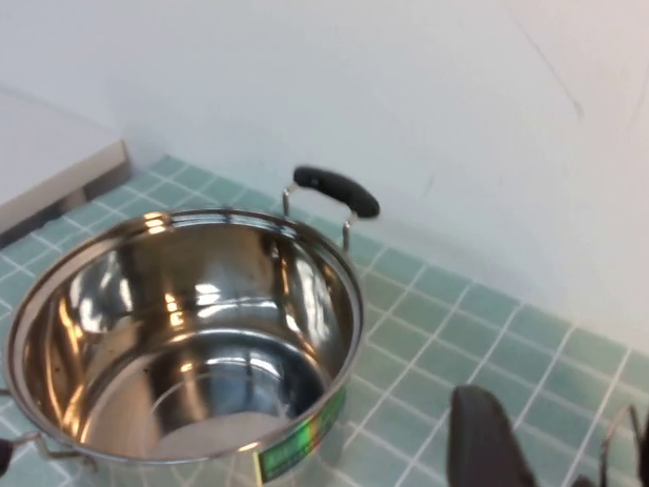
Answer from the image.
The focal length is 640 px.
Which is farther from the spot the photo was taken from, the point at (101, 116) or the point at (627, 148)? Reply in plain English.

Of the point at (101, 116) and the point at (627, 148), the one farther from the camera is the point at (101, 116).

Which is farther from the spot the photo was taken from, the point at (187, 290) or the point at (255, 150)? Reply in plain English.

Of the point at (187, 290) and the point at (255, 150), the one farther from the camera is the point at (255, 150).

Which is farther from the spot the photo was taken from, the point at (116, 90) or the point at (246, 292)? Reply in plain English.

Of the point at (116, 90) and the point at (246, 292), the one farther from the camera is the point at (116, 90).

